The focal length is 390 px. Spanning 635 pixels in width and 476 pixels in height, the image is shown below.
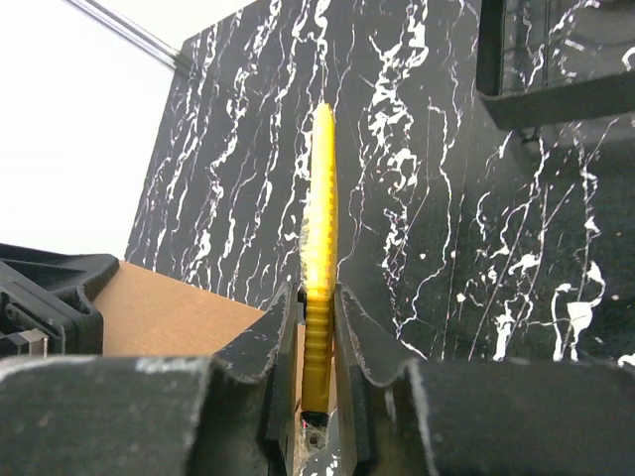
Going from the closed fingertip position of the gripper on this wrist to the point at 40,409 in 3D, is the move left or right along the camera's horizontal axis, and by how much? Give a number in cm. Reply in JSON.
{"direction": "left", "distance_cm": 2.1}

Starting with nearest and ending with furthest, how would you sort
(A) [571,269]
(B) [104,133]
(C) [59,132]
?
(A) [571,269] → (C) [59,132] → (B) [104,133]

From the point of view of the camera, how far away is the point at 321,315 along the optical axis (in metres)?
0.127

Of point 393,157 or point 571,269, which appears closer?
point 571,269

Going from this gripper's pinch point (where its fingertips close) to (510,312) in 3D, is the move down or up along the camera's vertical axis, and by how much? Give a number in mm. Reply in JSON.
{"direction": "down", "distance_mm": 32}

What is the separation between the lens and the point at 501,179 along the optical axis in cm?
31.1

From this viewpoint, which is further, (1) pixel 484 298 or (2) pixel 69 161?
(2) pixel 69 161

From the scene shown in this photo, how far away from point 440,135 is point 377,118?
3.08 inches

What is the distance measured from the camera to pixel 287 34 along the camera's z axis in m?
0.549

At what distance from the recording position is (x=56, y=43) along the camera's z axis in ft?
2.160

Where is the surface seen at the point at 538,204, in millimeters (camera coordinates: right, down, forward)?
(162, -28, 289)

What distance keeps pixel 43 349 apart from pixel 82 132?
0.675 metres

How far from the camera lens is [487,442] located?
30mm

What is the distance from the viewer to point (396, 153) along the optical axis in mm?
381

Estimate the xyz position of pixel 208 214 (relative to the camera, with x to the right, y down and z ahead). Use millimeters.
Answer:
(-161, -39, 557)

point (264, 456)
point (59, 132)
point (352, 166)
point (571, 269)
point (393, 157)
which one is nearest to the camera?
point (264, 456)

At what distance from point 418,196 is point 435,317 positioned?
11.0 cm

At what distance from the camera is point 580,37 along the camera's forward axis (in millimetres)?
300

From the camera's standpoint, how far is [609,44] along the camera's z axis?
28.6 cm

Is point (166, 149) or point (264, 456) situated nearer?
point (264, 456)

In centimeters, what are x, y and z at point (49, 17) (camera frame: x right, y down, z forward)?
(-46.0, -38.0, 65.0)

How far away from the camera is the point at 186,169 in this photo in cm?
62.9

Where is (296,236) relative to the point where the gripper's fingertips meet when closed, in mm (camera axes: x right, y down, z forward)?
(-27, -26, 287)

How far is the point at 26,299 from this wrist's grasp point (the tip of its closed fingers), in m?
0.118

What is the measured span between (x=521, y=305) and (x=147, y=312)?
249mm

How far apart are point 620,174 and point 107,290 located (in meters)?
0.337

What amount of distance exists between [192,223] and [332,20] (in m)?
0.339
